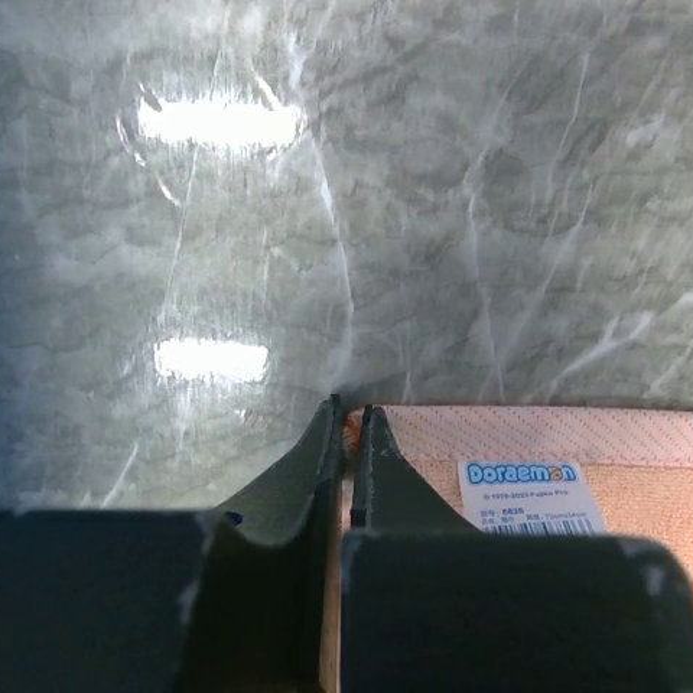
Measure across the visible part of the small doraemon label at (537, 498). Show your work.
Actual span ≈ 3.6 cm
Endpoints: (462, 498), (592, 498)
Span in pixels = 592 - 462 = 130 px
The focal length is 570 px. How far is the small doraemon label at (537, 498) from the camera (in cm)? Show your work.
Depth = focal length × actual span / span in pixels = 570 × 3.6 / 130 = 15.8 cm
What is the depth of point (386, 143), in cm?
12.9
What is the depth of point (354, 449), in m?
0.109
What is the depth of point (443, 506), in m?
0.080
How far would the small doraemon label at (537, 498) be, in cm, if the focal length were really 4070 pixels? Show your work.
Depth = focal length × actual span / span in pixels = 4070 × 3.6 / 130 = 112.7 cm
